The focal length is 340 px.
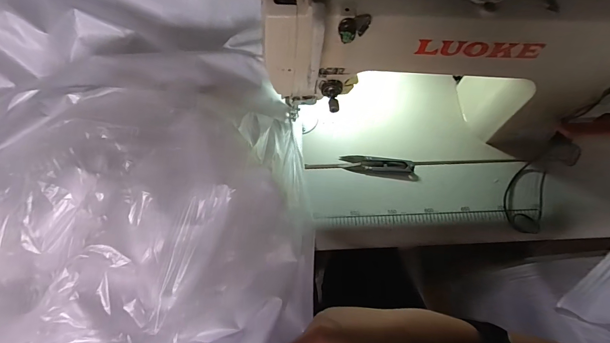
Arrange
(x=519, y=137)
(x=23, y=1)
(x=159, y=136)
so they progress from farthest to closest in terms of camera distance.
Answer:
(x=519, y=137) → (x=23, y=1) → (x=159, y=136)

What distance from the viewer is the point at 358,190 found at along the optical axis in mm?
479

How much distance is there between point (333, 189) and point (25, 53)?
1.455 feet

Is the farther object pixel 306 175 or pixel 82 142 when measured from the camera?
pixel 306 175

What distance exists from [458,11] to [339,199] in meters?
0.26

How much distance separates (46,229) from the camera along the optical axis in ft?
1.07

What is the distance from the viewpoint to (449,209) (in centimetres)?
48.3

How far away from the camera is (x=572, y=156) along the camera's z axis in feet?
1.75

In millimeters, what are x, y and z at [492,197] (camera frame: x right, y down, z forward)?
(267, 37, 502)

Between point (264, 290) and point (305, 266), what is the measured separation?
6.2cm

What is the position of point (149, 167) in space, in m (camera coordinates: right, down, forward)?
(-0.161, -0.004, 0.350)

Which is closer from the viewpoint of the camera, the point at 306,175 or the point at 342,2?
the point at 342,2

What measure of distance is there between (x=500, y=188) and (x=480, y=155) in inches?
2.25

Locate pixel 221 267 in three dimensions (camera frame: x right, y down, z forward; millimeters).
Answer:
(-96, 110, 390)

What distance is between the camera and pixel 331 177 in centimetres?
47.8

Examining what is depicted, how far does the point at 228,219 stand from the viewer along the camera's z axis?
377mm

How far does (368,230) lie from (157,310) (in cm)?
27.2

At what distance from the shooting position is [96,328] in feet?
1.13

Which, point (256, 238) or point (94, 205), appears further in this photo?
point (256, 238)

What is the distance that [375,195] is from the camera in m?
0.48

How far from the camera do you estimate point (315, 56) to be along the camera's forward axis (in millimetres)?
311

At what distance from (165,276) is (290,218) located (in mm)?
151

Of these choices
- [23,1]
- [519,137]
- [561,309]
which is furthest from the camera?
[561,309]
